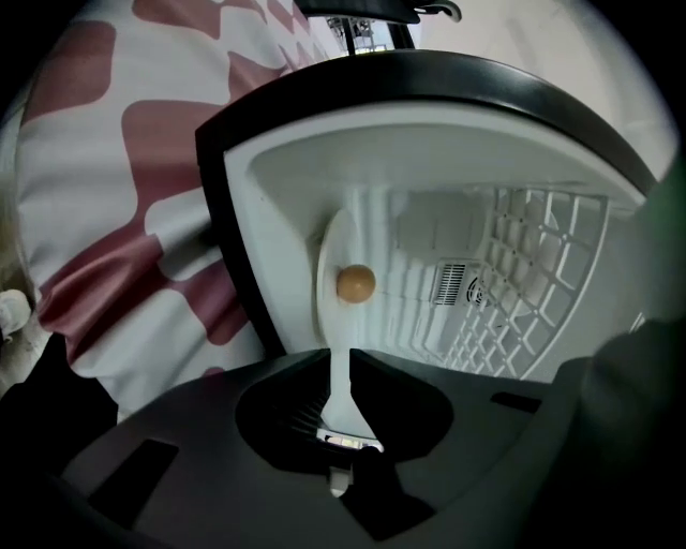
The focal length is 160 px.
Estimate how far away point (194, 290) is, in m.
0.080
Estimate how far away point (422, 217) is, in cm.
22.3
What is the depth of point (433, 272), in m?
0.261
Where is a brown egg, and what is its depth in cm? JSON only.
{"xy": [356, 282], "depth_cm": 15.1}
